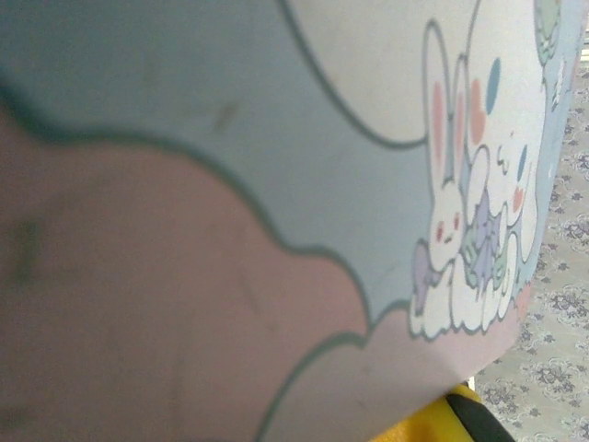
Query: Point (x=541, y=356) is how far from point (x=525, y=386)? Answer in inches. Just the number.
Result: 2.1
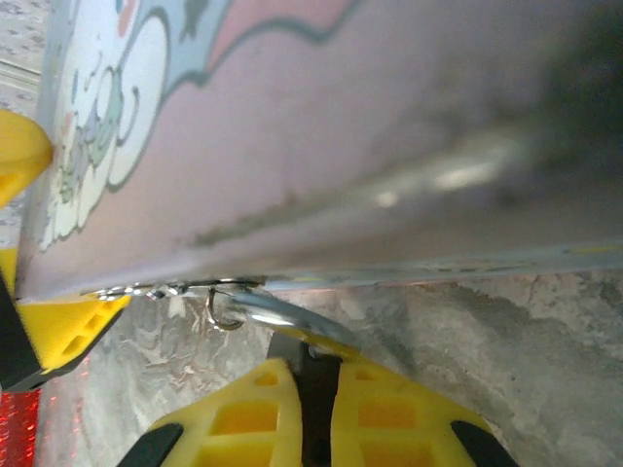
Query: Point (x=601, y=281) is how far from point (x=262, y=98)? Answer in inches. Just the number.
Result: 2.7
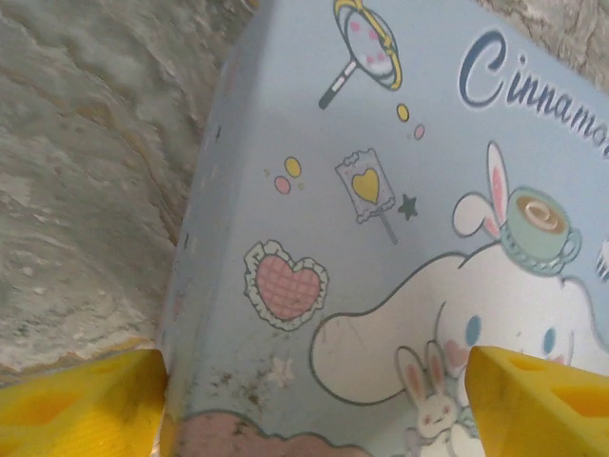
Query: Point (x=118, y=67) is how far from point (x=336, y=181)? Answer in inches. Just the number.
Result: 3.7
